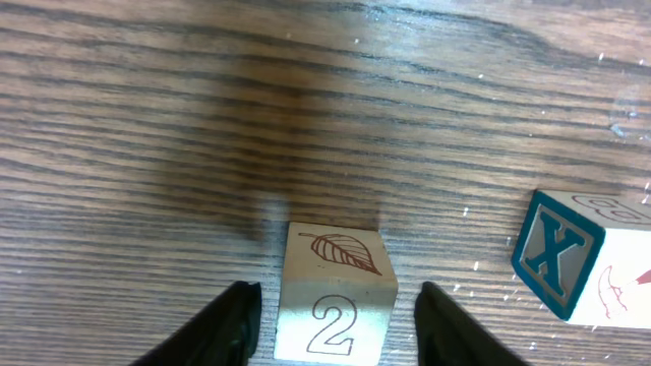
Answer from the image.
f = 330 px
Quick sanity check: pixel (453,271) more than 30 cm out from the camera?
no
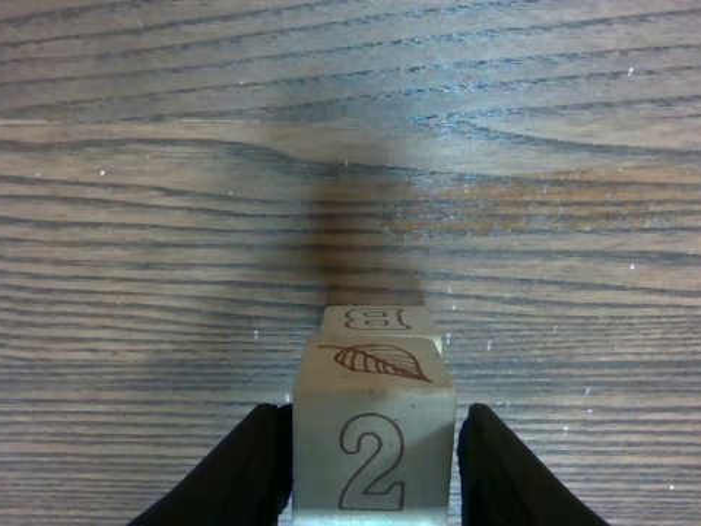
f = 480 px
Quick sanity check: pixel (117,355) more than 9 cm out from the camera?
yes
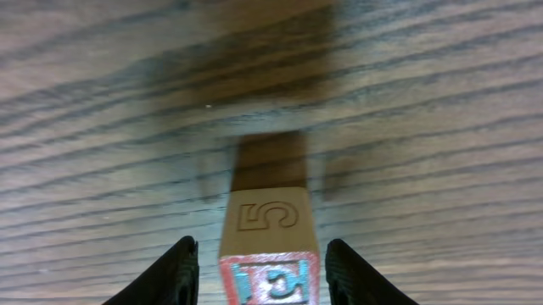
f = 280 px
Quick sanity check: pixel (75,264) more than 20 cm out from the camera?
no
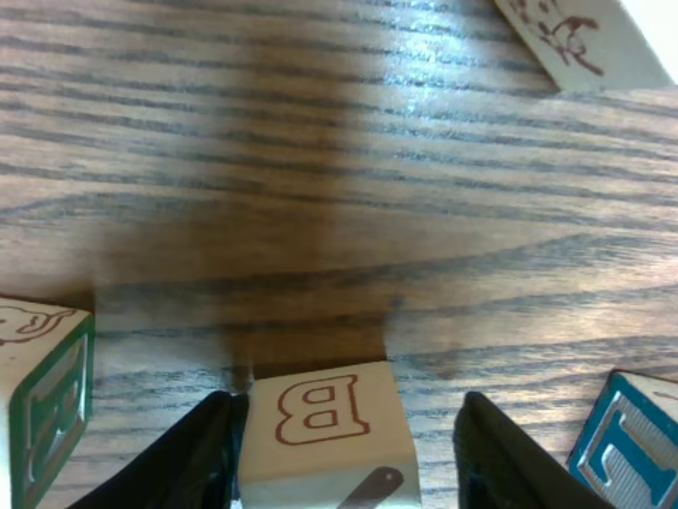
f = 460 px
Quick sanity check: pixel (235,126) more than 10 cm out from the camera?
no
